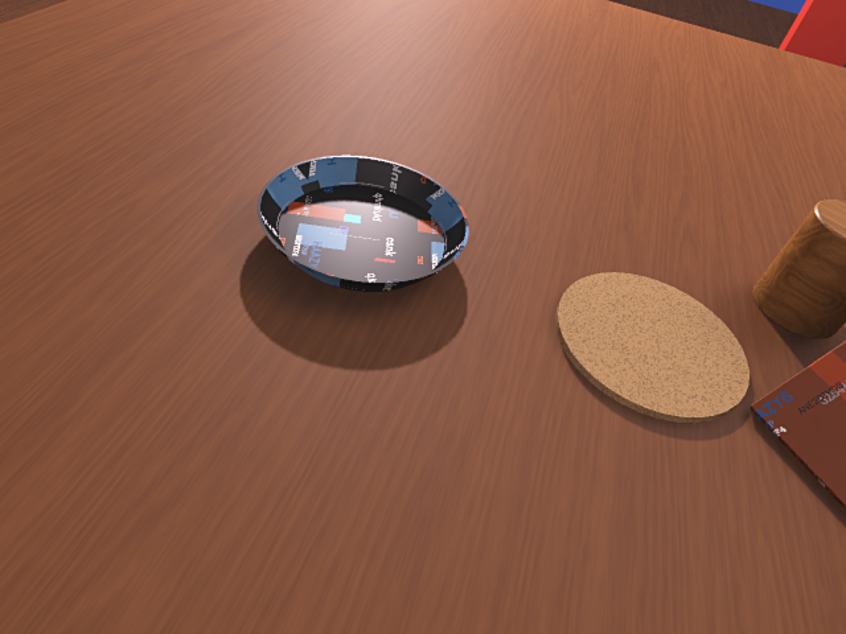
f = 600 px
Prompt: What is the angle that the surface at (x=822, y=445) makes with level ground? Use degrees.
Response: 43

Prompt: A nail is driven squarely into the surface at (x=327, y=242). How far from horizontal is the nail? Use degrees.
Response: 90

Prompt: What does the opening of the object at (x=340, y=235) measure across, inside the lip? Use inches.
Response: 4

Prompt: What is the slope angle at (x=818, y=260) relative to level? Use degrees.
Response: 90

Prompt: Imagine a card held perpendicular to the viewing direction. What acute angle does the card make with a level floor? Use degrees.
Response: 46

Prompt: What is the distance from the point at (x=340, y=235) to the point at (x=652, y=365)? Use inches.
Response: 6

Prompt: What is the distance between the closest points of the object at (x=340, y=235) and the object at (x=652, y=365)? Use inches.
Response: 2

